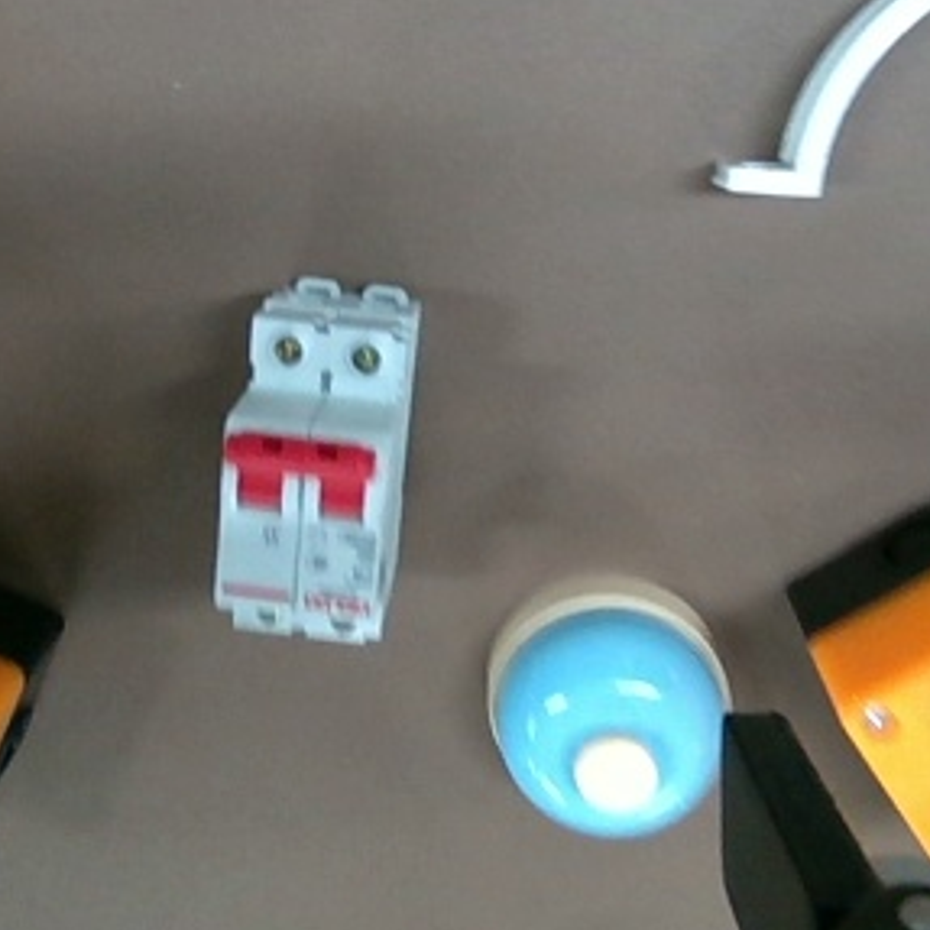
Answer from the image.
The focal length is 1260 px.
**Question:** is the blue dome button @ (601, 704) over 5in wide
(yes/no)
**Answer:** no

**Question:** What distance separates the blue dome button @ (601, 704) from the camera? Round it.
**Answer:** Its depth is about 30cm.

